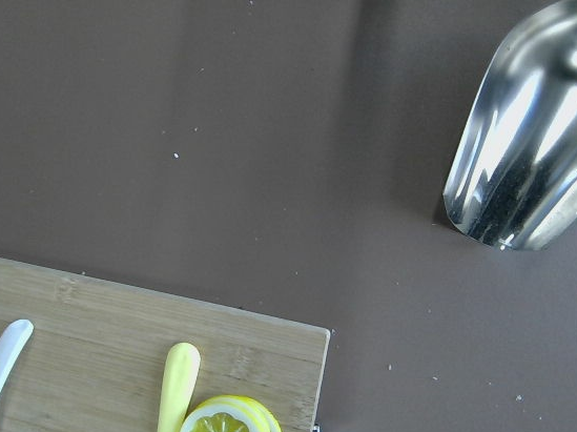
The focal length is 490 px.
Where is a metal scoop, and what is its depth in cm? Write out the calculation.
Pixel: (530, 167)
Opposite edges: (526, 19), (526, 248)
Size in pixels = 248 - 19 = 229 px
True size ≈ 13.1 cm
Distance from the camera = focal length · true size / size in pixels = 490 · 13.1 / 229 = 28.0 cm
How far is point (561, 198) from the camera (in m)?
0.281
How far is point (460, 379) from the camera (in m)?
0.314
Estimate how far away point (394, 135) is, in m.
0.322
